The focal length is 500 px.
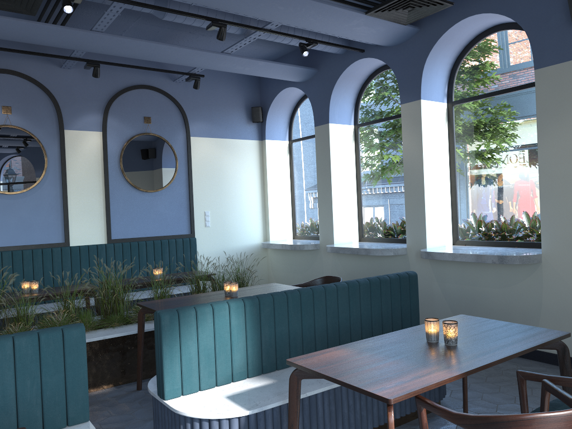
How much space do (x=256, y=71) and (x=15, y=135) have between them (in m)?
3.15

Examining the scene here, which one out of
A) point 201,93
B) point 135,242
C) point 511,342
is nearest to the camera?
point 511,342

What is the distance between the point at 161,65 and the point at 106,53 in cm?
166

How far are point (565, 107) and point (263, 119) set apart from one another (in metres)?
4.83

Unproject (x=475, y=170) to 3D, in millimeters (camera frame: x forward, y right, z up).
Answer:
(5611, 2142, 503)

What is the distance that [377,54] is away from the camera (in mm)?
6085

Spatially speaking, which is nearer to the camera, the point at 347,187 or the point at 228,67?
the point at 228,67

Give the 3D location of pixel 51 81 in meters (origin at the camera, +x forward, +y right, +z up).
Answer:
(6.41, -3.04, 1.72)

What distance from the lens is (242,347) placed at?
3086 millimetres

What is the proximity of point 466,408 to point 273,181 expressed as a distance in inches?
216

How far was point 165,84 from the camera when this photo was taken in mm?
7315

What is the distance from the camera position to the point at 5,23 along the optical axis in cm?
481

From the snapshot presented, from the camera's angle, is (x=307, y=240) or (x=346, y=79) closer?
(x=346, y=79)

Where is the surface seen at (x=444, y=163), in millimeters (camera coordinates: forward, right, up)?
(5809, 1863, 593)

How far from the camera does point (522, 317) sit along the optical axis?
186 inches

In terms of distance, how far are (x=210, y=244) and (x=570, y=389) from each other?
5.69m

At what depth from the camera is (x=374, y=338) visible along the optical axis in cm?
278

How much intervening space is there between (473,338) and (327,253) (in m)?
4.33

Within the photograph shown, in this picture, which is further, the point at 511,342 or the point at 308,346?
the point at 308,346

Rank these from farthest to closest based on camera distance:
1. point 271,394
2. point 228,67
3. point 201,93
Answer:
point 201,93 > point 228,67 > point 271,394

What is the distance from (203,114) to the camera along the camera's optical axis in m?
7.66

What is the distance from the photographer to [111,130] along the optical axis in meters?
6.85

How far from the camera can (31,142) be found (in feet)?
20.5
